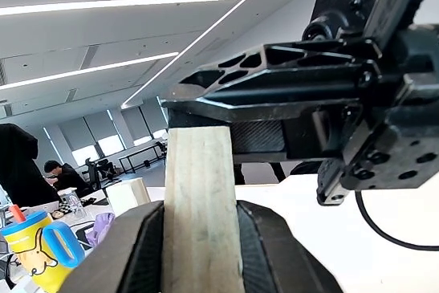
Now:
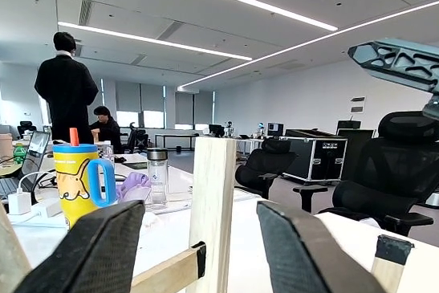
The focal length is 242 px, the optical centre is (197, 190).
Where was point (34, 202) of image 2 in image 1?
[12, 286]
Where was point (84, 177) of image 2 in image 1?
[44, 246]
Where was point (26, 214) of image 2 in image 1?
out of view
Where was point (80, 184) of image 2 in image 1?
[43, 254]
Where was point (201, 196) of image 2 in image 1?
hidden
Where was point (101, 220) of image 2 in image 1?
on the gripper
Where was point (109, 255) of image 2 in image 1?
on the gripper
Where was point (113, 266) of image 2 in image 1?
on the gripper
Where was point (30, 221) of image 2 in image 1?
out of view
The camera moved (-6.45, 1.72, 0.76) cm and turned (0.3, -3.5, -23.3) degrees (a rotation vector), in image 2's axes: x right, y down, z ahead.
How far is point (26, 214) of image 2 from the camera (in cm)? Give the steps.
Same point in image 1: out of view, so can't triangulate
Estimated depth ≈ 60.1 cm
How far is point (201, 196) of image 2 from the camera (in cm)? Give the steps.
Same point in image 1: hidden, so can't triangulate
Estimated depth ≈ 21.2 cm
